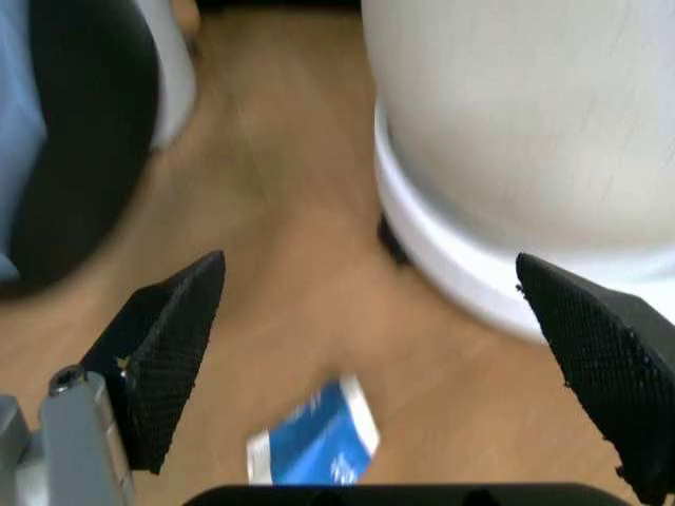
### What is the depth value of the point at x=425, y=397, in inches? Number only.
14

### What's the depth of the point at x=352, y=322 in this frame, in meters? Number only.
0.40

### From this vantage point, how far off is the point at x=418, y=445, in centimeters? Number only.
33

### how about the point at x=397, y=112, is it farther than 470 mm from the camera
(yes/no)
No

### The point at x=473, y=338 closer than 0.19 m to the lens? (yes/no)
No

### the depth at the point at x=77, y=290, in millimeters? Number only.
490

